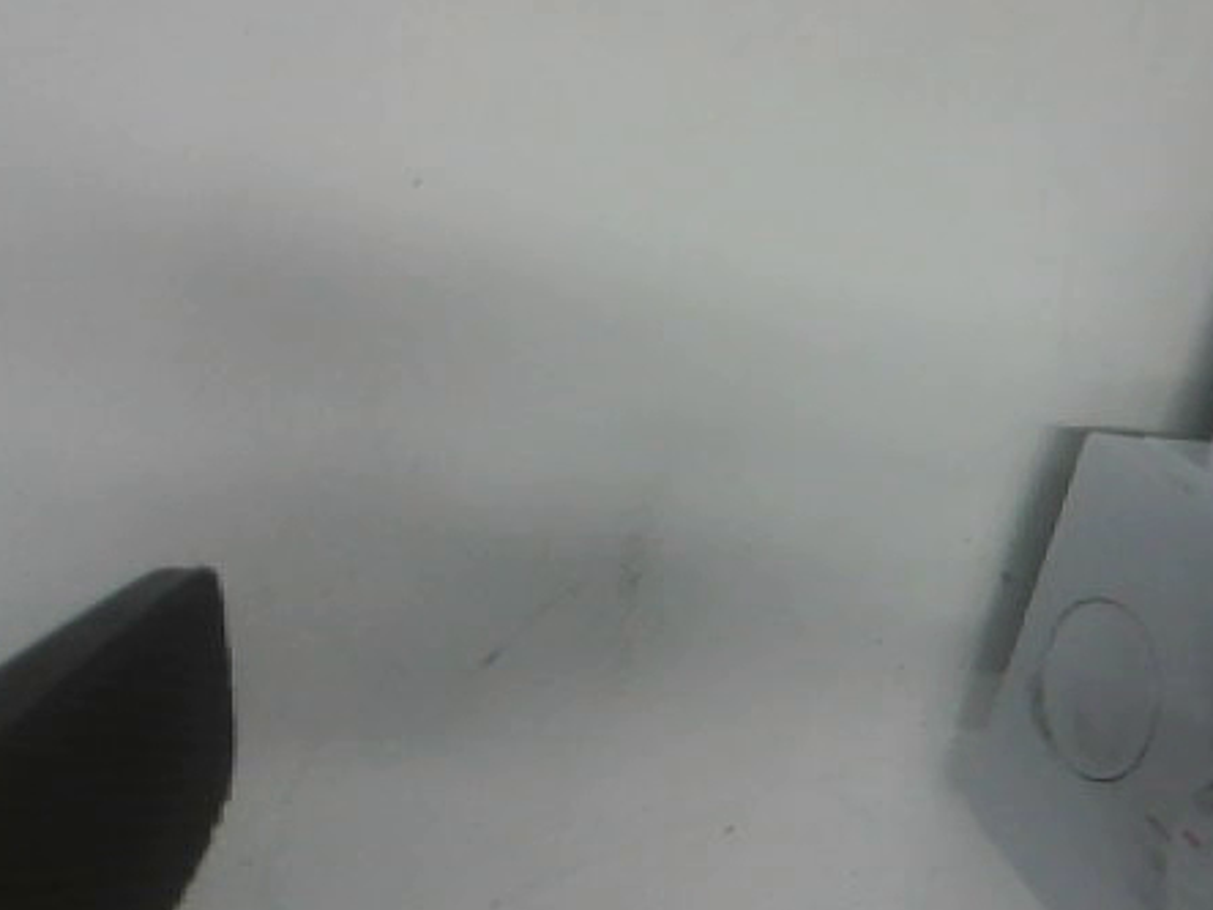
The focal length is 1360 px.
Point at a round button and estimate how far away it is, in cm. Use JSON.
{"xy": [1094, 692], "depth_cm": 28.3}
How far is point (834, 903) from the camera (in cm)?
33.4
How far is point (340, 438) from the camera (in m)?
0.260
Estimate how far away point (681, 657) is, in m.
0.300
